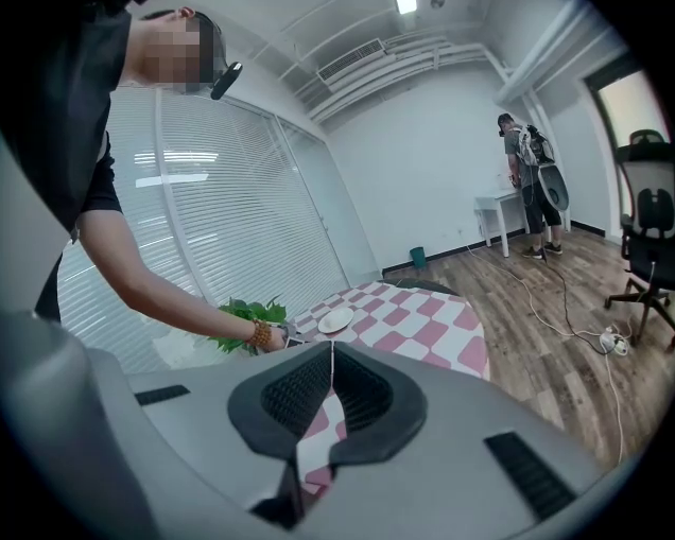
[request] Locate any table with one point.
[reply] x=433, y=315
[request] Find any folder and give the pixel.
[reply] Not in the image
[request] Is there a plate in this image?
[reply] Yes
